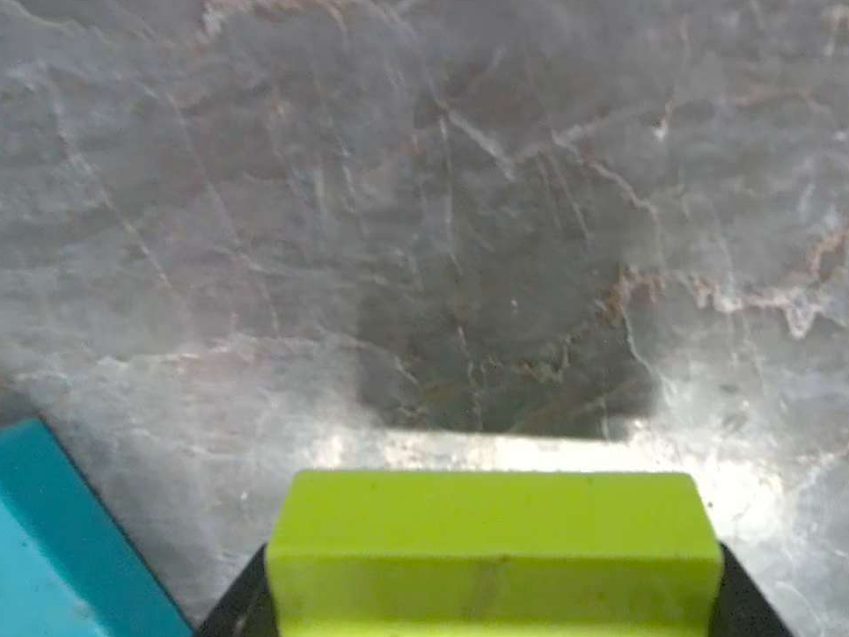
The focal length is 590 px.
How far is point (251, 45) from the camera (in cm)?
9.5
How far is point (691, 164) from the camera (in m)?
0.098
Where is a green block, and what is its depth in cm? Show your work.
Position in the image: (456, 589)
Endpoints: (270, 589), (716, 589)
Size in the image = 716 - 270 = 446 px
Physical size ~ 6.1 cm
Depth = focal length * physical size / size in the image = 590 * 6.1 / 446 = 8.1 cm
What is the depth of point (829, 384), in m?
0.109
